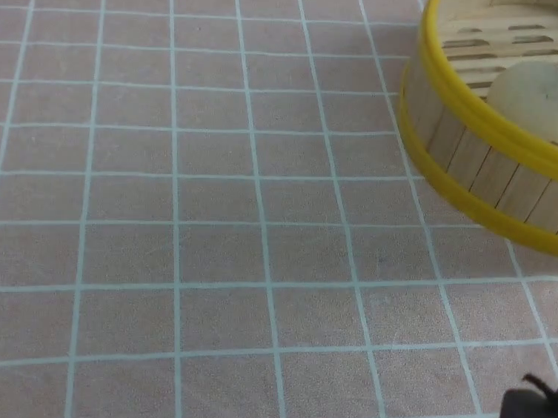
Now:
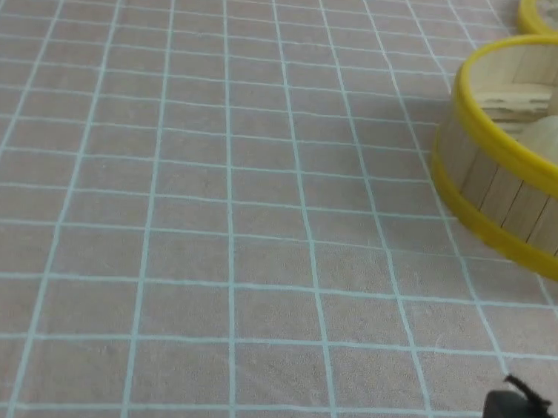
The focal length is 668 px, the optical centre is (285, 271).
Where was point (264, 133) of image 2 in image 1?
[213, 82]
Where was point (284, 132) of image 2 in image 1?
[236, 79]
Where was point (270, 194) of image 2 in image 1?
[219, 163]
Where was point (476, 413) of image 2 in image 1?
[434, 417]
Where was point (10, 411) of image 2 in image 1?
out of view
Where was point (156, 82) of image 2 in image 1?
[92, 22]
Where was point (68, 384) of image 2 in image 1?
out of view
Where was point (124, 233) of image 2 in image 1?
[58, 228]
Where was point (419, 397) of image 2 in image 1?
[373, 405]
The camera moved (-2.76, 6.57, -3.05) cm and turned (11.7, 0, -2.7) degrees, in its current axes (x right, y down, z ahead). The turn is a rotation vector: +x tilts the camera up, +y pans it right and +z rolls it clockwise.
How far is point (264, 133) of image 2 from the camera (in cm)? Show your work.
Same point in image 1: (213, 82)
Lens distortion: small
Without the rotation = (213, 82) rotated by (-11.7, 0, 2.7) degrees = (221, 220)
Shift in y = 220 - 133 = 87 px
Pixels from centre = 220 - 271 = -51 px
Depth = (focal length * move down - pixels from centre * move ahead) / shift = (668 * 6.57 - (-51) * (-3.05)) / 87 = (4388.76 - 155.55) / 87 = 4233.21 / 87 = 48.7 cm
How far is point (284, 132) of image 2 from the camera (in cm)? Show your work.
Same point in image 1: (236, 79)
Lens distortion: small
Without the rotation = (236, 79) rotated by (-11.7, 0, 2.7) degrees = (243, 218)
Shift in y = 218 - 132 = 86 px
Pixels from centre = 218 - 271 = -53 px
Depth = (focal length * move down - pixels from centre * move ahead) / shift = (668 * 6.57 - (-53) * (-3.05)) / 86 = (4388.76 - 161.65) / 86 = 4227.11 / 86 = 49.2 cm
